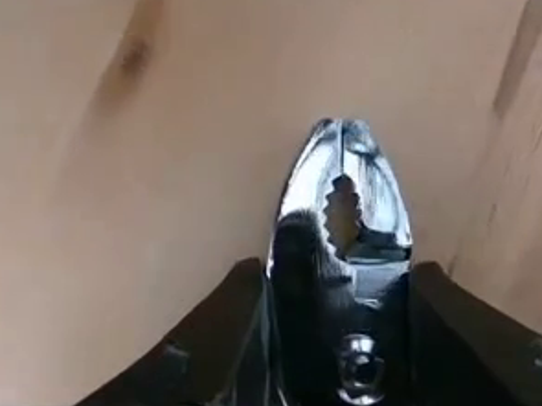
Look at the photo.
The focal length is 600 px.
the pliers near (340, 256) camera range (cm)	9.9
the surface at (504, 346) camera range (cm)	7.4
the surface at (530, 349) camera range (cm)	7.3
